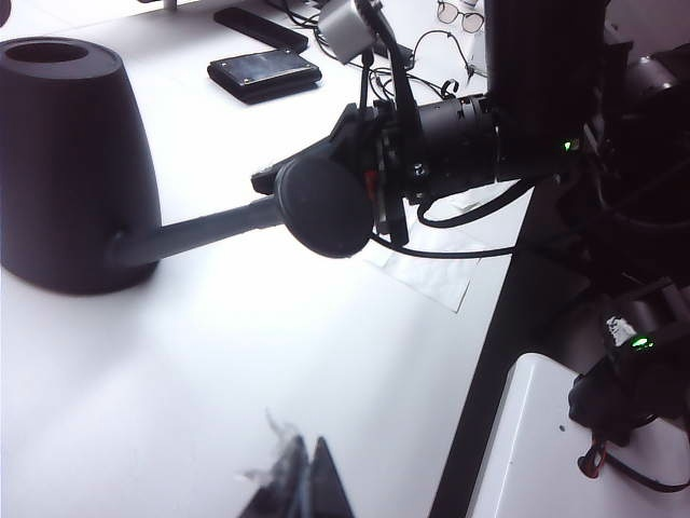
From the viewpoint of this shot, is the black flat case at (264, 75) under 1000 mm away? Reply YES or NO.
YES.
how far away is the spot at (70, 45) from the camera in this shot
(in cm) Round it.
35 cm from the camera.
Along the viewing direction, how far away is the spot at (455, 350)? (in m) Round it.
Its depth is about 0.48 m.
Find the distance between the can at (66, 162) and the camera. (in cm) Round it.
Depth: 34 cm.
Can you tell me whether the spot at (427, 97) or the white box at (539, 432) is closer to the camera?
the white box at (539, 432)
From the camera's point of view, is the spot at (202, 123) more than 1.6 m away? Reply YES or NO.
NO.
